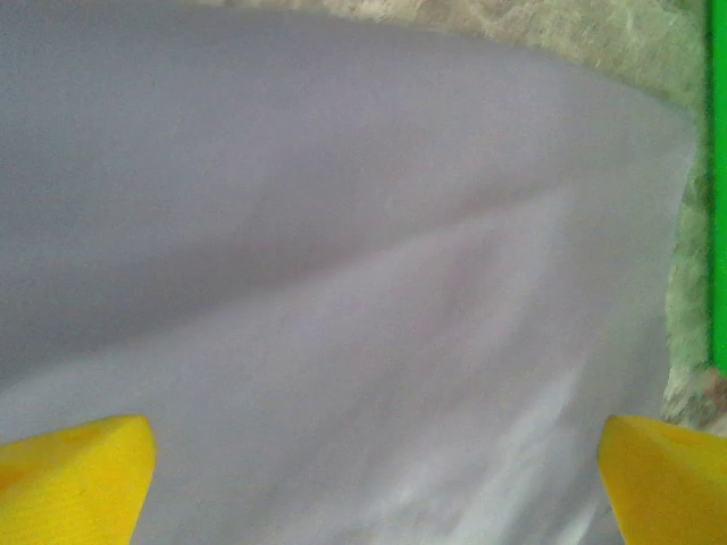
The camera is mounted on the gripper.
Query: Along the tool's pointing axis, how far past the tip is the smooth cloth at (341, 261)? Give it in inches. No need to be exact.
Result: ~3 inches
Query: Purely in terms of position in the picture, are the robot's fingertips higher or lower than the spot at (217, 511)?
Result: higher
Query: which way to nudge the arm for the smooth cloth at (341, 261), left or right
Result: left
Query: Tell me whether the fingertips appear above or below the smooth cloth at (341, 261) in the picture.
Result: below
